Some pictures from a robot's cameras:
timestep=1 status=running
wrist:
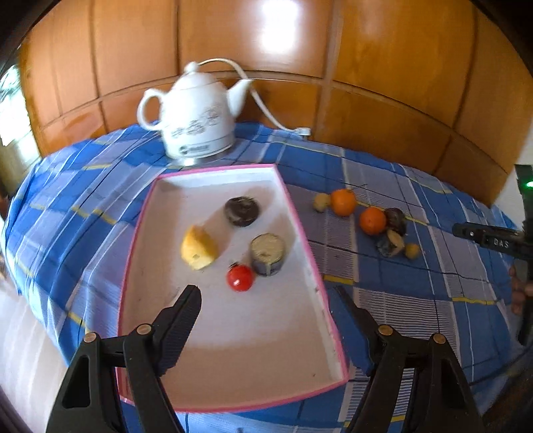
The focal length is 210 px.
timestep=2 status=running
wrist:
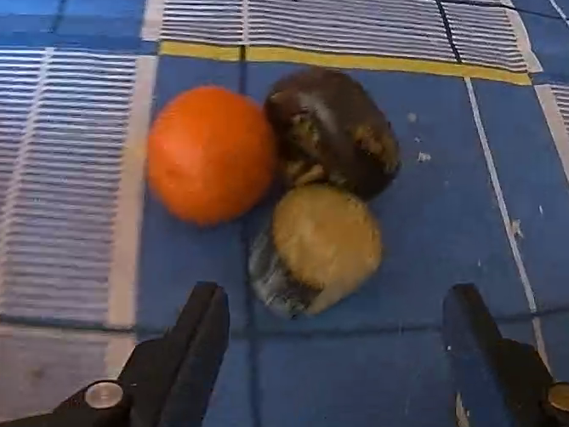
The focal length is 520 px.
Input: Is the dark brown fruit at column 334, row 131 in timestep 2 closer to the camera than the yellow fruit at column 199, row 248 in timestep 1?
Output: yes
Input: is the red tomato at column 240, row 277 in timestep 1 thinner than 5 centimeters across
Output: yes
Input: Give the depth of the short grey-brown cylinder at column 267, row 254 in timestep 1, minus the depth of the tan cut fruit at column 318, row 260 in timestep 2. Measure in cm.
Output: 6.0 centimeters
